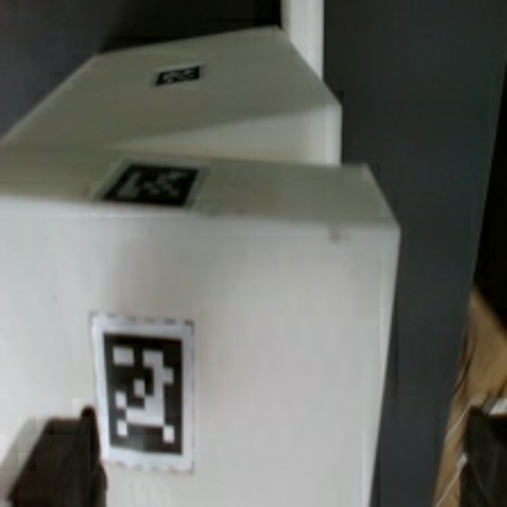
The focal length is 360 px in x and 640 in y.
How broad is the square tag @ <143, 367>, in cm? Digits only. 2.3
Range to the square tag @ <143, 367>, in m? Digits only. 0.087
